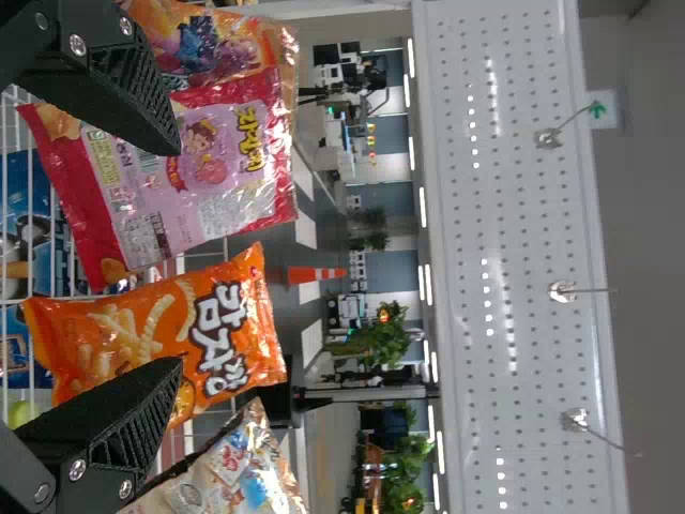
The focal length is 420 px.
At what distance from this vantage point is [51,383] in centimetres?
43.1

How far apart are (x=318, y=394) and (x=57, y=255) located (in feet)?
11.373

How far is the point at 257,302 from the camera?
0.467 metres

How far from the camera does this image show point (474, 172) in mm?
483

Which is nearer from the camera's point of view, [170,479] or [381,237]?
[170,479]

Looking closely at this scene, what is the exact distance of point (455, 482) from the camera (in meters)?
0.458

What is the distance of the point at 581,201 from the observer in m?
0.472

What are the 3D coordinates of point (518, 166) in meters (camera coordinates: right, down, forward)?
(0.195, -0.101, 0.479)

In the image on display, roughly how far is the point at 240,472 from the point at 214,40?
0.466 m

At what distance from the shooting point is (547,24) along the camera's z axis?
48.5cm

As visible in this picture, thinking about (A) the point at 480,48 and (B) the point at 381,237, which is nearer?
(A) the point at 480,48

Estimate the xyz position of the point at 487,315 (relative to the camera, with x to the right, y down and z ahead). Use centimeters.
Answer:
(15.7, 6.9, 47.3)

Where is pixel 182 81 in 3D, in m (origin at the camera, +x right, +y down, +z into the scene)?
(-0.175, -0.184, 0.445)

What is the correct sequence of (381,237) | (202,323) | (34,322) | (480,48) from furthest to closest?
(381,237), (480,48), (202,323), (34,322)

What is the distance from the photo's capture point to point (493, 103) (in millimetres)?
484

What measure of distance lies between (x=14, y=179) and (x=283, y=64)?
314mm

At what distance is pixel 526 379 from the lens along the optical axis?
18.24 inches

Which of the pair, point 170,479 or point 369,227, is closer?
point 170,479

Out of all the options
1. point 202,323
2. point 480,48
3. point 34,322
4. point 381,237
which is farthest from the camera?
point 381,237

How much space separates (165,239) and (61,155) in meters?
0.114

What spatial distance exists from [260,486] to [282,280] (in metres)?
3.890

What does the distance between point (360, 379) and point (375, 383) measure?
145mm

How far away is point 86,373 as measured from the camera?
34.7 cm
